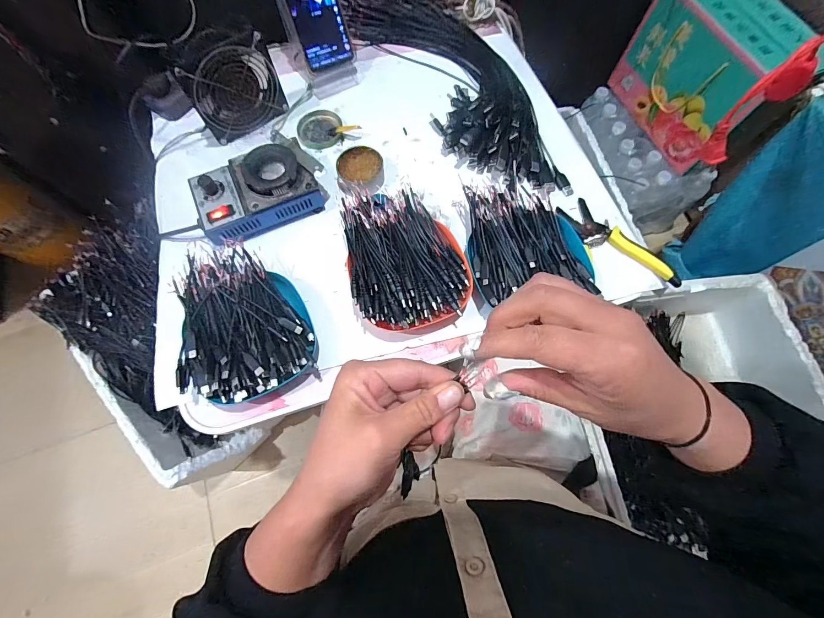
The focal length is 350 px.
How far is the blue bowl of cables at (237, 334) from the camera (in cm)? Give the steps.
Edge pixels: (236, 244), (236, 403)
Actual size ≈ 18.1 cm
Size in the image = 403 − 244 = 159 px
Depth = focal length × actual size / size in the image = 350 × 18.1 / 159 = 39.8 cm
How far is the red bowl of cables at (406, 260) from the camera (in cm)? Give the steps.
Edge pixels: (406, 188), (406, 333)
Actual size ≈ 17.8 cm
Size in the image = 333 − 188 = 145 px
Depth = focal length × actual size / size in the image = 350 × 17.8 / 145 = 43.0 cm
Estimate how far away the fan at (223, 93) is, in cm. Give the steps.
Edge pixels: (202, 29), (260, 127)
Actual size ≈ 15.7 cm
Size in the image = √((260 − 202)² + (127 − 29)²) = 114 px
Depth = focal length × actual size / size in the image = 350 × 15.7 / 114 = 48.2 cm
